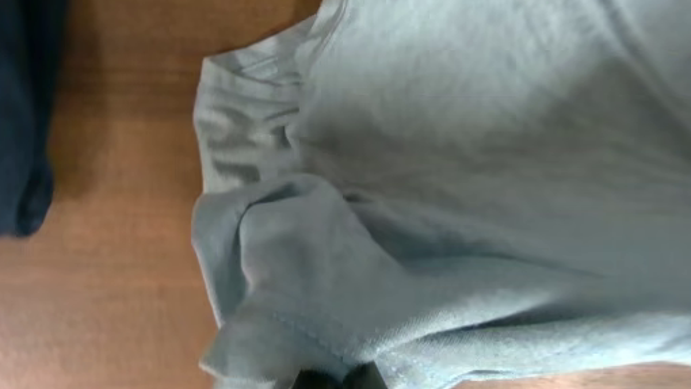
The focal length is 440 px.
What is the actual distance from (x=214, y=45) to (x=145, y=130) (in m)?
0.063

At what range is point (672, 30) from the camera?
31.8 centimetres

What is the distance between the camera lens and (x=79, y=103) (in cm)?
24.4

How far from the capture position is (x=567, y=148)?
1.007 feet

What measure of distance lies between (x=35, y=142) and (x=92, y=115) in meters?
0.037

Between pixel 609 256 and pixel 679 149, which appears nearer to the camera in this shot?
pixel 609 256

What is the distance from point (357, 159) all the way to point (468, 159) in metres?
0.076

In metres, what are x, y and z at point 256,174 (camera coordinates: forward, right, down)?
(0.257, -0.052, -0.012)

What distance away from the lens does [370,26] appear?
27.2cm

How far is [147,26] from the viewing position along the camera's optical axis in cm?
24.9

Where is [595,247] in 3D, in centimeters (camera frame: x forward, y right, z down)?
(30.0, 17.2, 3.6)

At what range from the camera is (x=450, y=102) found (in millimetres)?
288

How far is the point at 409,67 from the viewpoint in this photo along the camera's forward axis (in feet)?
0.920

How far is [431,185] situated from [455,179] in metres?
0.018

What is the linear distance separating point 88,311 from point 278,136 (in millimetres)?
150

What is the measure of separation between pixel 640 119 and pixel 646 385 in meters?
0.203

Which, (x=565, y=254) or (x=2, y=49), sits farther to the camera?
(x=565, y=254)

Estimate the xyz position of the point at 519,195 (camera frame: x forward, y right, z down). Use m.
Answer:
(0.294, 0.116, 0.001)

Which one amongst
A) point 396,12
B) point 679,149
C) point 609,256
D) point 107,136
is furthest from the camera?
point 679,149

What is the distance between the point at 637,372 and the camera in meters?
0.330

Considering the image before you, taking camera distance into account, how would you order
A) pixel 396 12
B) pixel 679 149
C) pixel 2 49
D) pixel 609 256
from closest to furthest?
pixel 2 49
pixel 396 12
pixel 609 256
pixel 679 149

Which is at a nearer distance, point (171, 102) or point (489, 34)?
point (171, 102)

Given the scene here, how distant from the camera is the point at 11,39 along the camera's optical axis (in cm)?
20.6
